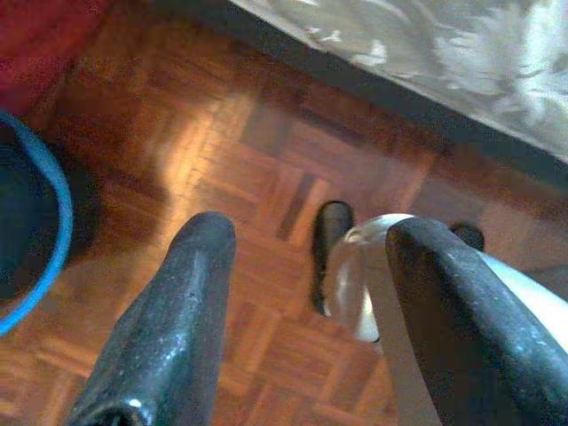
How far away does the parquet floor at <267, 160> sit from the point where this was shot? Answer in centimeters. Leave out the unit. 62.5
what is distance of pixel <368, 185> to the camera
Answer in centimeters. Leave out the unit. 64.6
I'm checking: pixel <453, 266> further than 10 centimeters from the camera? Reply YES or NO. NO
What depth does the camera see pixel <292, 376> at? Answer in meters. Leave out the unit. 0.676
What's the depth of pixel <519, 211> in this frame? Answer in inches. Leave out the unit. 26.2
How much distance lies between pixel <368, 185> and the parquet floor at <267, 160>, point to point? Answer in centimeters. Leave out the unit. 18.8
